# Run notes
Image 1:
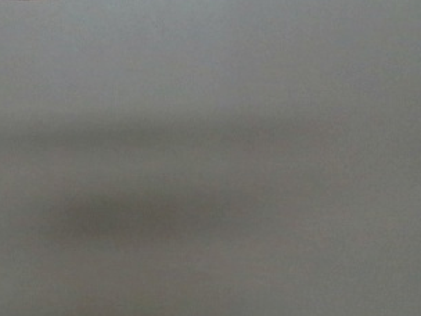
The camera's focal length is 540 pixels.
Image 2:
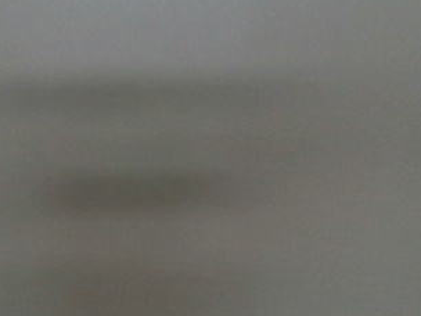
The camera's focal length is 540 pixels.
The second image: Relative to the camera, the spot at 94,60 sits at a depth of 484 millimeters.
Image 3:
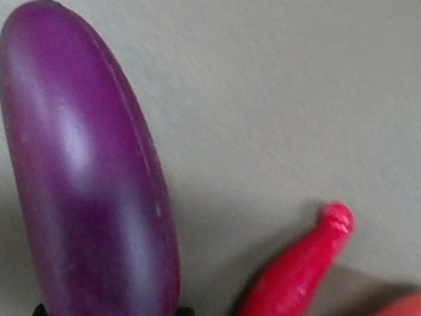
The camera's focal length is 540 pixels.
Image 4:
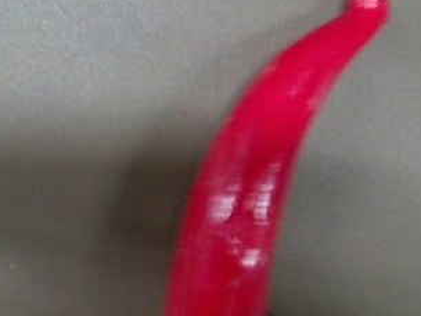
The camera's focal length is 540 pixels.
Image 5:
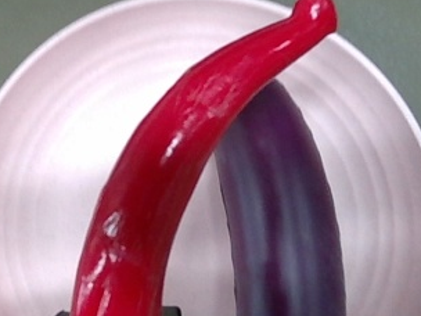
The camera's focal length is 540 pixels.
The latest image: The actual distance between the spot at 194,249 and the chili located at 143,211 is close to 114 millimeters.
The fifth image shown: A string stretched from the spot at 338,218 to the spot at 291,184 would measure 52 millimeters.
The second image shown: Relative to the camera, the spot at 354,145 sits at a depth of 539 millimeters.
